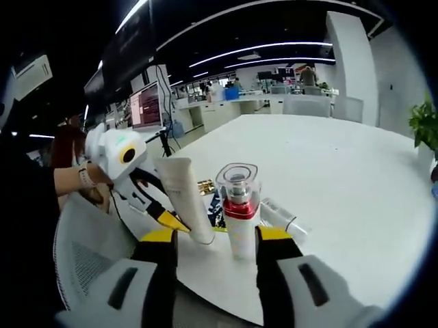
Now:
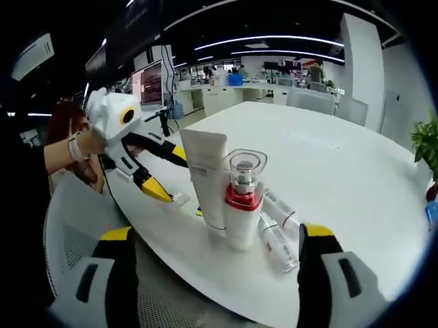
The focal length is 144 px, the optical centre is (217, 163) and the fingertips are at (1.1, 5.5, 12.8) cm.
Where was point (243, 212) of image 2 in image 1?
[241, 221]
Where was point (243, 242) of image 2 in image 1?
[244, 250]
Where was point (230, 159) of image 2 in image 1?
[224, 174]
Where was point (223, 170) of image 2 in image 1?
[219, 184]
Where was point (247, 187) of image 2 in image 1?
[242, 197]
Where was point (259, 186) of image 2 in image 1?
[253, 195]
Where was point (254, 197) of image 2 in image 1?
[250, 205]
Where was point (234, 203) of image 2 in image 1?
[232, 214]
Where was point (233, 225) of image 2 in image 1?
[234, 234]
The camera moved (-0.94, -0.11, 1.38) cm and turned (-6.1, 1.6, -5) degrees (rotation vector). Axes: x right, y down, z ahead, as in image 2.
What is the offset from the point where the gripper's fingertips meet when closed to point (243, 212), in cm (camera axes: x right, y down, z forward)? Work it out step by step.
Match in image 1: (241, 221)
Lens distortion: small
Without the rotation = (241, 221) rotated by (6.1, -1.6, 5) degrees = (232, 205)
Disparity in x = 232 - 243 = -11 px
Pixels from centre = 232 - 217 = 15 px
Depth = (focal length * move right - pixels from centre * move ahead) / disparity = (144 * (-0.94) - 15 * 1.38) / (-11) = (-135.36 - 20.7) / (-11) = -156.06 / (-11) = 14.2 cm
Right of the camera ~ 2.7 cm
Down from the camera ~ 5.1 cm
Offset = (right, down, depth) - fingertips = (2.7, 5.1, 14.2) - (1.1, 5.5, 12.8) = (1.6, -0.4, 1.4) cm
If I closed now, would that point be between the fingertips? maybe
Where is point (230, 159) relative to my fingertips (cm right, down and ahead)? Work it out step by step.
Match in image 1: (224, 174)
Lens distortion: small
Without the rotation = (224, 174) rotated by (6.1, -1.6, 5) degrees = (220, 159)
Disparity in x = 220 - 230 = -10 px
Pixels from centre = 220 - 217 = 3 px
Depth = (focal length * move right - pixels from centre * move ahead) / disparity = (144 * (-0.94) - 3 * 1.38) / (-10) = (-135.36 - 4.14) / (-10) = -139.5 / (-10) = 13.9 cm
Right of the camera = (x - centre x) * depth / focal length = (230 - 217) * 13.9 / 144 = 1.3 cm
Down from the camera = (y - centre y) * depth / focal length = (159 - 163) * 13.9 / 144 = -0.4 cm
Offset = (right, down, depth) - fingertips = (1.3, -0.4, 13.9) - (1.1, 5.5, 12.8) = (0.2, -5.9, 1.1) cm
If I closed now, would that point be between the fingertips? no
